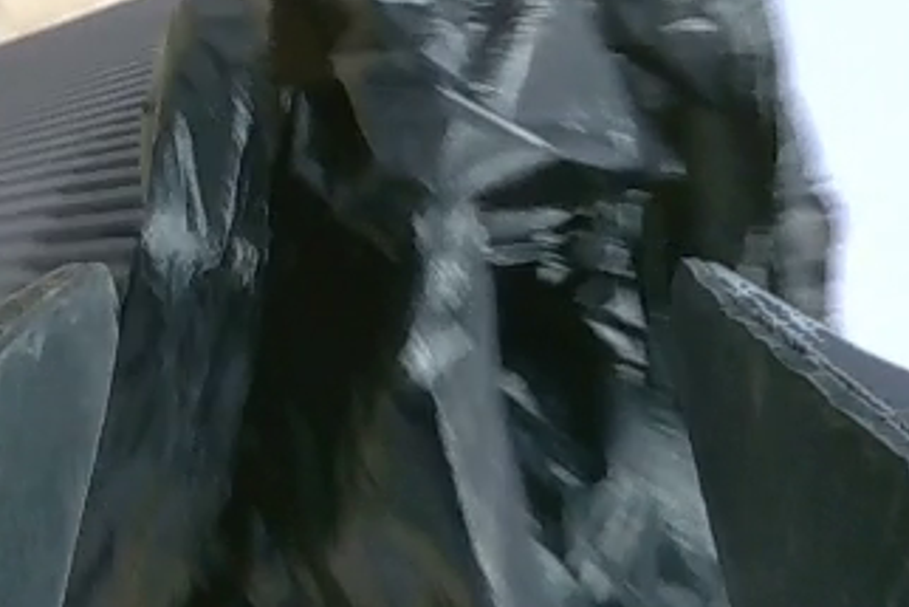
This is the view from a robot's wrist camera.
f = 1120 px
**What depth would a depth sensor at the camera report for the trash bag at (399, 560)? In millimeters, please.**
158 millimeters

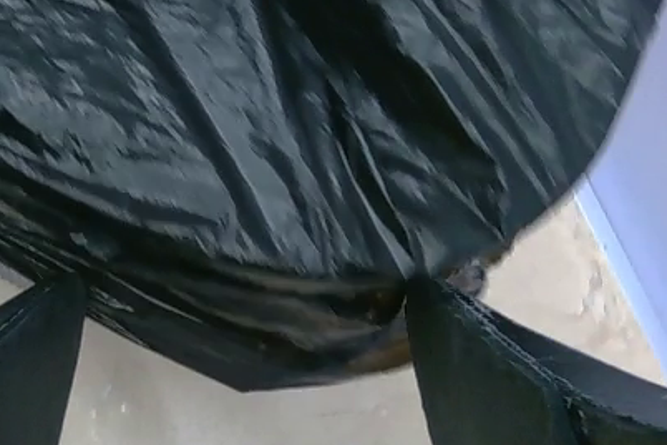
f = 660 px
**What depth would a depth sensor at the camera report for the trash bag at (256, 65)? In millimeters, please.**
136 millimeters

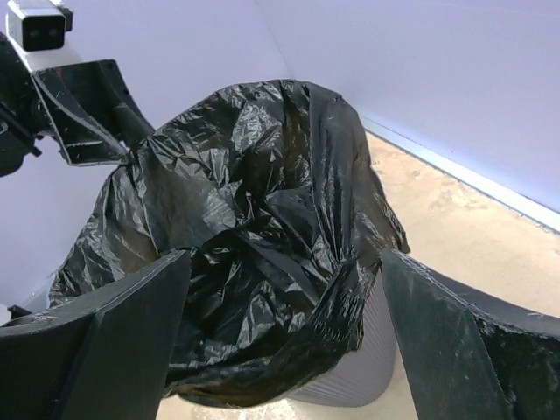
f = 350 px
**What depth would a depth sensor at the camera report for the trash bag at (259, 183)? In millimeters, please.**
284 millimeters

